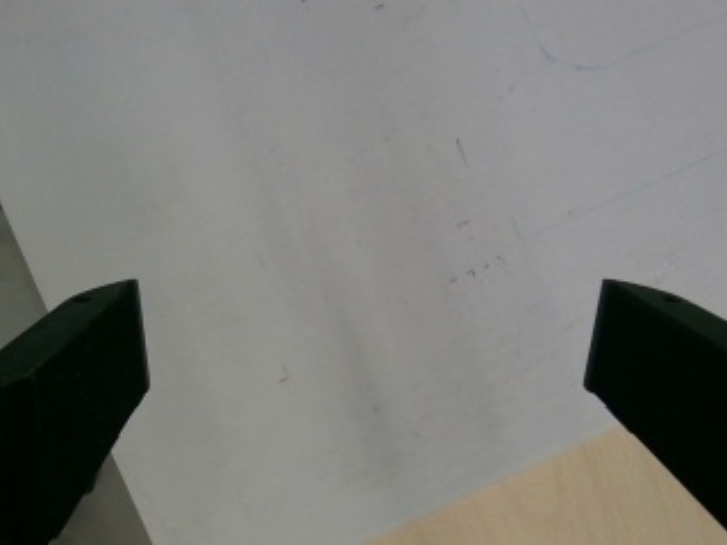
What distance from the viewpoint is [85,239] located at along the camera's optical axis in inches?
9.73

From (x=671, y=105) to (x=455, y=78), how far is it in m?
0.127

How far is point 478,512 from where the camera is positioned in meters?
0.298

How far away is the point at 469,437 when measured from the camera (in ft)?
0.930

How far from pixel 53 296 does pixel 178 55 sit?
14.3 centimetres

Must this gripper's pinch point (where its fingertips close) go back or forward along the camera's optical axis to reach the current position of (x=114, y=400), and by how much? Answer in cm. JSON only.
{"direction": "back", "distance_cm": 3.3}

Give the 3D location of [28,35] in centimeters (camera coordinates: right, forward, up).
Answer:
(-17.3, 23.9, 12.3)

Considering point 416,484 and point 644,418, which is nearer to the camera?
point 644,418

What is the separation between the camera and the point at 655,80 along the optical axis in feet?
0.963

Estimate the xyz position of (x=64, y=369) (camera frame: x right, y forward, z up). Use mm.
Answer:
(-43, 67, -14)

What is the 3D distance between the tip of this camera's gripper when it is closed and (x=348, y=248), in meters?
0.158

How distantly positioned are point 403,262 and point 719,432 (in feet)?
0.667

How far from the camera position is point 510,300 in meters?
0.284

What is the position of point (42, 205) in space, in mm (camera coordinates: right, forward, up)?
(-168, 243, 35)

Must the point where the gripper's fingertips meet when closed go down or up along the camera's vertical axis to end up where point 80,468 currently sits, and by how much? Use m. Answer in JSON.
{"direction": "down", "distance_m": 0.023}

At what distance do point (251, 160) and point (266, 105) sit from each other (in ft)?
0.099

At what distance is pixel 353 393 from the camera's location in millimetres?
272

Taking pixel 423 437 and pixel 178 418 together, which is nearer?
pixel 178 418

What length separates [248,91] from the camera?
0.845 feet

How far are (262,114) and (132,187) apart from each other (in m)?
0.078

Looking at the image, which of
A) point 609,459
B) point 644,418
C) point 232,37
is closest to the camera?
point 644,418

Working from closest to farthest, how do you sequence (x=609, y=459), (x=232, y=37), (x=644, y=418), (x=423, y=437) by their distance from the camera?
(x=644, y=418) → (x=232, y=37) → (x=423, y=437) → (x=609, y=459)

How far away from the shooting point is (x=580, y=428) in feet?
0.965

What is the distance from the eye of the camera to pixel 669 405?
0.084m

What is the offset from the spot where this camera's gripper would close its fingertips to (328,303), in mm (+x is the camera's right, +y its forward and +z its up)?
(-19, 156, -10)

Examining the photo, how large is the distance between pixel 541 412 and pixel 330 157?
0.611 feet

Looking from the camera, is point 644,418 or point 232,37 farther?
point 232,37
